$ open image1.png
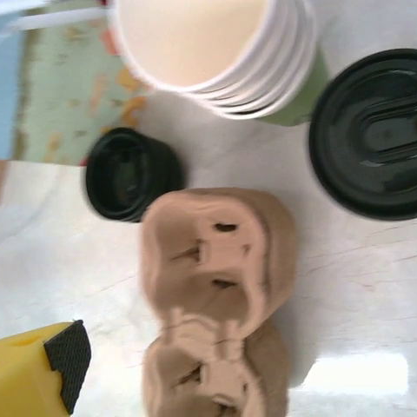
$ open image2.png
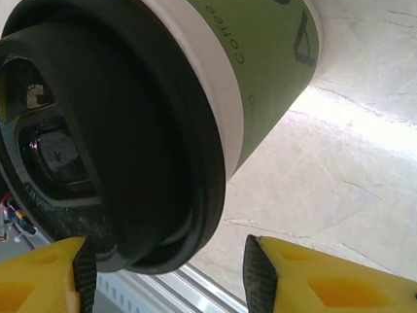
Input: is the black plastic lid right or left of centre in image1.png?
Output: right
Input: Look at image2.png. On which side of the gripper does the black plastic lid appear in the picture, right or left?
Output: left
